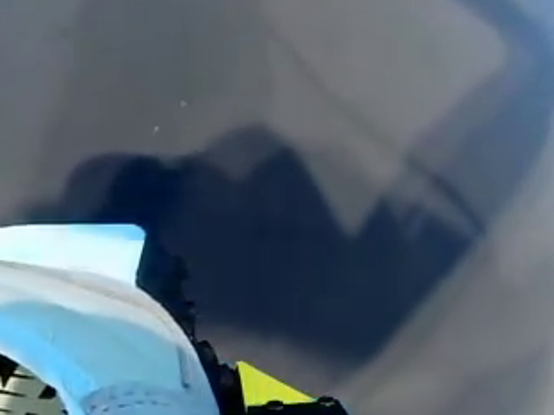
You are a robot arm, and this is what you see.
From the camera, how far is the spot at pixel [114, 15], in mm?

207 millimetres

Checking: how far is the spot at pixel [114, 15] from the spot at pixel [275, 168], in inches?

5.8 inches

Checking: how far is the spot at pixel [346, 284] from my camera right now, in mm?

246 millimetres

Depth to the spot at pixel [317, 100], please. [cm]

24.4 centimetres

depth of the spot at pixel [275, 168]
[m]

0.234 metres

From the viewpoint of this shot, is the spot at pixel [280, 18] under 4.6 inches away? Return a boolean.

false

